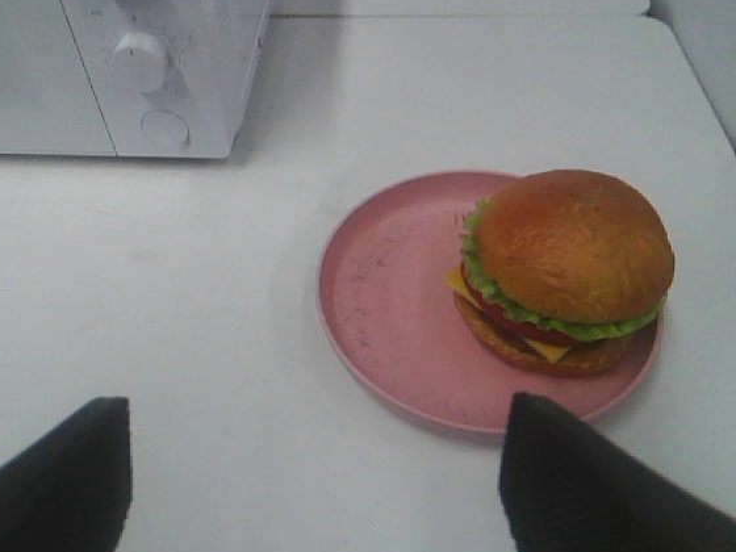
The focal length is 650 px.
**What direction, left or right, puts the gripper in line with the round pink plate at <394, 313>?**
That's right.

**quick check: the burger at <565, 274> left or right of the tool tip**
Easy: right.

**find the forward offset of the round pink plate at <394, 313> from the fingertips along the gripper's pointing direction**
Estimated 29.3 centimeters.

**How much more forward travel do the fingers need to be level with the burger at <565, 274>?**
21.7 centimeters forward.

